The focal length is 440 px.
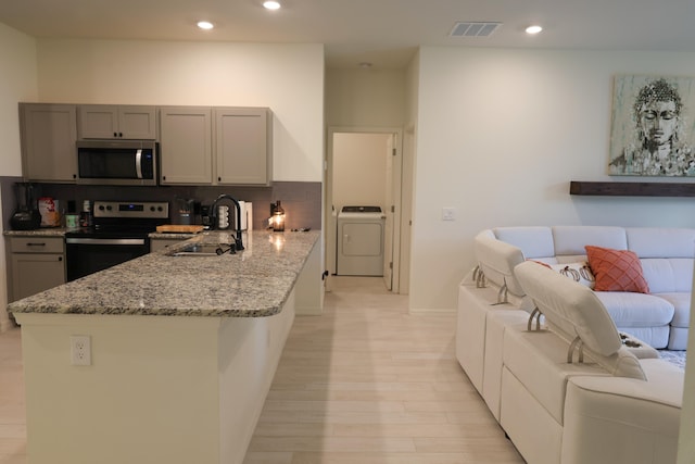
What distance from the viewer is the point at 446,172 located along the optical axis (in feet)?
14.5

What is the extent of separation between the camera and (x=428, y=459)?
2209mm

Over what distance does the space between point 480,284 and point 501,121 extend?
2020mm

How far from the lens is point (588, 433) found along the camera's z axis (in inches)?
64.1

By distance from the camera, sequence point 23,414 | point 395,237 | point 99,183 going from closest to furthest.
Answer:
1. point 23,414
2. point 99,183
3. point 395,237

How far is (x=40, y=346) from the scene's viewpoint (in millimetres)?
1645

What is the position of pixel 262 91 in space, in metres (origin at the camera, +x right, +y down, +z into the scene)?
(-0.85, -1.39, 4.34)

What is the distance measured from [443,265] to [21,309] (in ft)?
12.1

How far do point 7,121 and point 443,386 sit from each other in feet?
14.3

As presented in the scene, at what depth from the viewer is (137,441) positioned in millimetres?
1669

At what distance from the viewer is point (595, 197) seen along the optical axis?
14.6 feet

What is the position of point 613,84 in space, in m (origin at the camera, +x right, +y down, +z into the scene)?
(2.65, -1.48, 4.36)

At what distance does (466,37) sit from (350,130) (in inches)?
70.8

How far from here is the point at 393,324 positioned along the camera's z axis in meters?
4.32

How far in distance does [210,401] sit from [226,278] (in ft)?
1.97

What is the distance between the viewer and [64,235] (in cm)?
387

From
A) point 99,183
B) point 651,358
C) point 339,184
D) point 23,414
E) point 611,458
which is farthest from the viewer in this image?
point 339,184

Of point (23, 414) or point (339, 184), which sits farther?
point (339, 184)

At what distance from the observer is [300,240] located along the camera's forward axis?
141 inches

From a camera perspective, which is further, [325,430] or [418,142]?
[418,142]

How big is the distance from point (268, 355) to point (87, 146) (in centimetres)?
273

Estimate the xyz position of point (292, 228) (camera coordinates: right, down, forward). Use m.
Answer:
(-0.56, -0.03, 4.48)

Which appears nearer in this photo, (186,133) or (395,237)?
(186,133)
